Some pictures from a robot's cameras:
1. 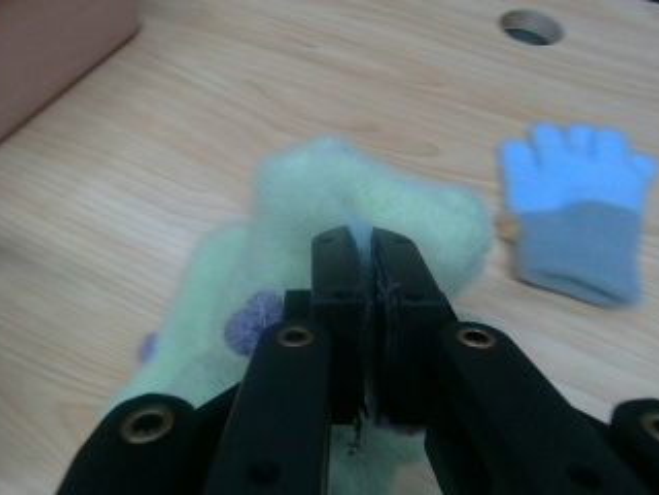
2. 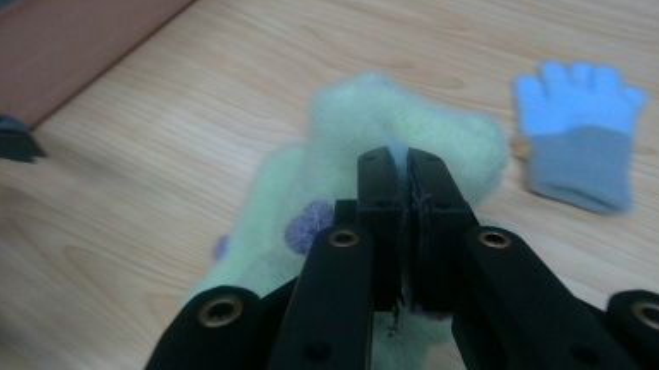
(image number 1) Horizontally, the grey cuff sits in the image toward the right.
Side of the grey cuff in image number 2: right.
